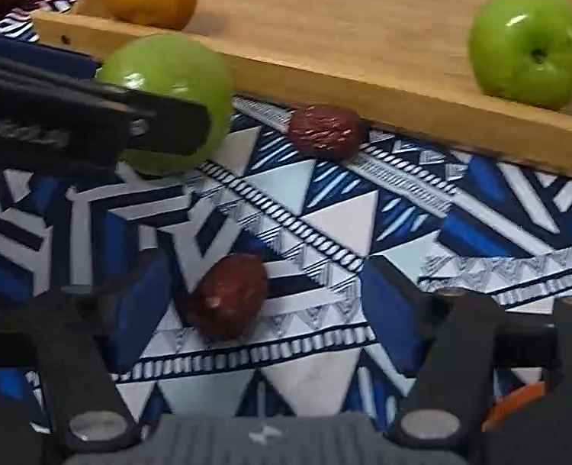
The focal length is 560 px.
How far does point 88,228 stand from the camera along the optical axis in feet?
0.70

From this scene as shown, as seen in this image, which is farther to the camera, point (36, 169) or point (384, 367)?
point (384, 367)

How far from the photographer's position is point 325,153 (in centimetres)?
22.9

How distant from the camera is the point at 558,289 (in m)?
0.18

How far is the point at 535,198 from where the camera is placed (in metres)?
0.21

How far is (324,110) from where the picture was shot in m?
0.23

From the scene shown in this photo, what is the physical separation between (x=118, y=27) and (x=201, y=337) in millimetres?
180

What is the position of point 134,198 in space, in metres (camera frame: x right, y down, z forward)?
(-0.060, -0.012, 0.223)

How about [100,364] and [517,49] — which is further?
[517,49]

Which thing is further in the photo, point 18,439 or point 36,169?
point 36,169

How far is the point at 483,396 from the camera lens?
68 mm

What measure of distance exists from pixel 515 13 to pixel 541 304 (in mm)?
117

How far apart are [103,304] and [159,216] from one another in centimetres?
12.3

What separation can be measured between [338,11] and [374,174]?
0.15m

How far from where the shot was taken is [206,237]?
0.680ft

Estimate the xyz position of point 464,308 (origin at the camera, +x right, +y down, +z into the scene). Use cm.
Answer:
(2.9, 1.3, 9.1)

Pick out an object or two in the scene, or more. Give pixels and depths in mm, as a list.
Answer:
- red date (229, 296): 171 mm
- tray (502, 141): 222 mm
- loose apple (181, 65): 203 mm

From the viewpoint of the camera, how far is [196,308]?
0.17 metres
